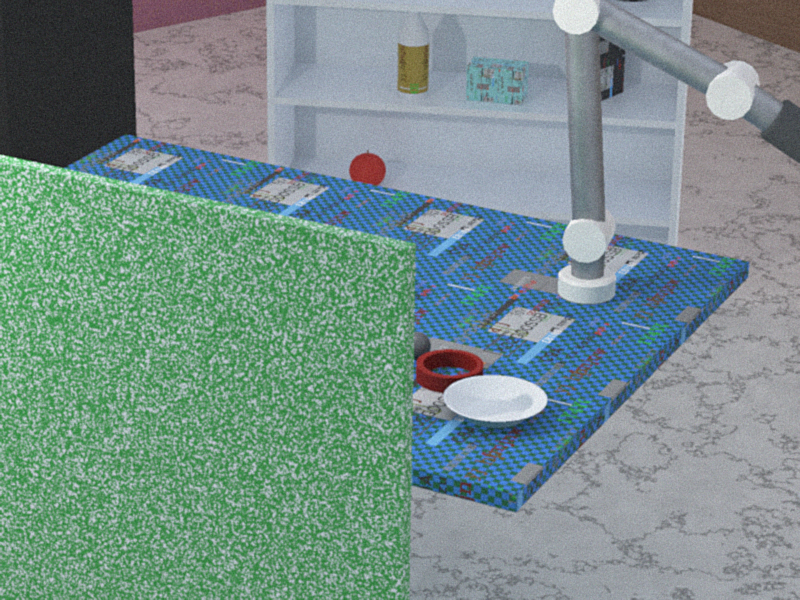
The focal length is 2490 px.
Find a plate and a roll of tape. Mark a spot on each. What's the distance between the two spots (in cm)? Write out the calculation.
Plate: at (495, 400), depth: about 343.3 cm
Roll of tape: at (446, 361), depth: about 353.3 cm
Difference across the image: about 8.3 cm
Depth difference = 353.3 - 343.3 = 10.0 cm
Total distance = sqrt(difference across the image^2 + depth difference^2) = sqrt(8.3^2 + 10.0^2) = 13.0 cm
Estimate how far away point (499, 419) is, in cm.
338.0
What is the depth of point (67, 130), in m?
4.685
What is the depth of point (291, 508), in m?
2.932
